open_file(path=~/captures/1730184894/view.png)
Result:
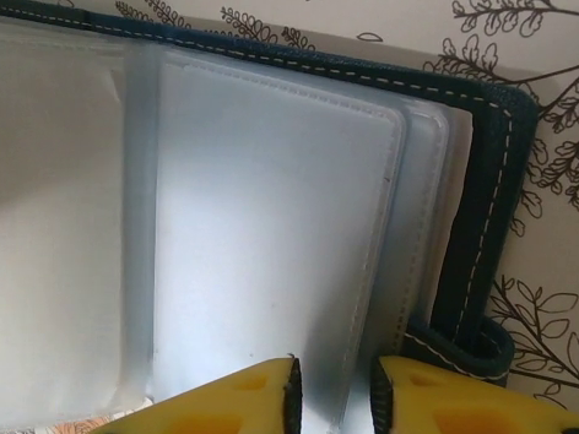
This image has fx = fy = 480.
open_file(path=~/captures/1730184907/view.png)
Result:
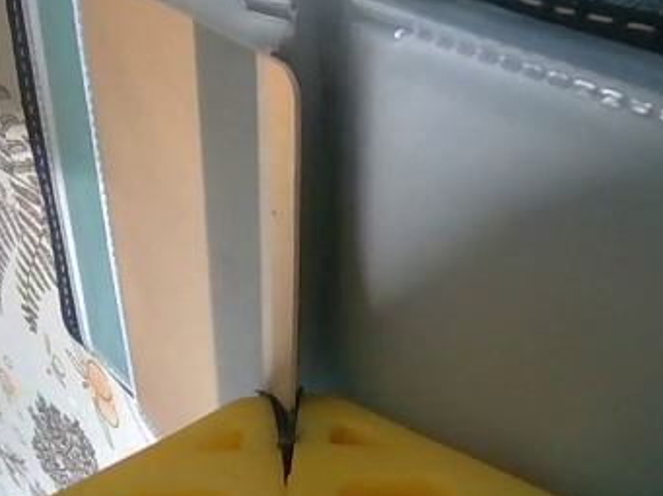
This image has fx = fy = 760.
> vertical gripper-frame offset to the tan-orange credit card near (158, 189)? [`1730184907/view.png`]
About 1.9 centimeters up.
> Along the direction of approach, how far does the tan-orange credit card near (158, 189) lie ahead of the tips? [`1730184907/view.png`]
About 2.9 centimeters.
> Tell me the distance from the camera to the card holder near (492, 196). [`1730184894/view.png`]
7.7 centimeters from the camera.
